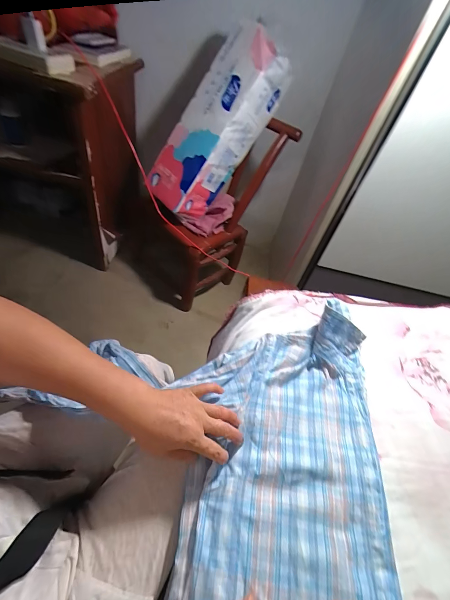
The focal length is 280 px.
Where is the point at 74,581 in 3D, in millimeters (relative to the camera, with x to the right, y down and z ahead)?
(-160, 299, 303)

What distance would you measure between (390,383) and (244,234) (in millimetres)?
710

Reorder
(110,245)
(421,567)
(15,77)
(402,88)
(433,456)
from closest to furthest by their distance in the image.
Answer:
1. (421,567)
2. (433,456)
3. (402,88)
4. (15,77)
5. (110,245)

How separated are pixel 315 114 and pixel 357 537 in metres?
1.279

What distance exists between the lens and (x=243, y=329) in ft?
1.794

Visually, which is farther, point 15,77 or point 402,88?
point 15,77

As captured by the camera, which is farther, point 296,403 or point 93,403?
point 296,403

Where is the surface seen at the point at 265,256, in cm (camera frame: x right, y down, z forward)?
(19.6, -21.1, 138.9)

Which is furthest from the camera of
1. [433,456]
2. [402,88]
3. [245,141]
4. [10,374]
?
[245,141]

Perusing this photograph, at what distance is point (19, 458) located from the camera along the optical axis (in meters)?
0.371

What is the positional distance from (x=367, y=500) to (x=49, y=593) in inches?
14.42

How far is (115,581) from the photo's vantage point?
309 millimetres

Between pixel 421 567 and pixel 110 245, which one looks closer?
pixel 421 567

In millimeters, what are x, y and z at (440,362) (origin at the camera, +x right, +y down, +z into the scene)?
(396, 115, 524)

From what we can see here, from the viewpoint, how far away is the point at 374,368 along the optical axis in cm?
50.2

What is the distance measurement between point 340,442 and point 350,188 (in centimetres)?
58.5

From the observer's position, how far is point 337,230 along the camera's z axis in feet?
2.641

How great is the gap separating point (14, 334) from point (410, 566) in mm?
520

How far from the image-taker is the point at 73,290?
113.6 centimetres

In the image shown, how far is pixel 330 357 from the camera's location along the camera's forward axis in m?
0.482

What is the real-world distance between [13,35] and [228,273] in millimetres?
897

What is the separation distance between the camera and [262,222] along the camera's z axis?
1.387m

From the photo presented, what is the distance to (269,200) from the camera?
1395 millimetres
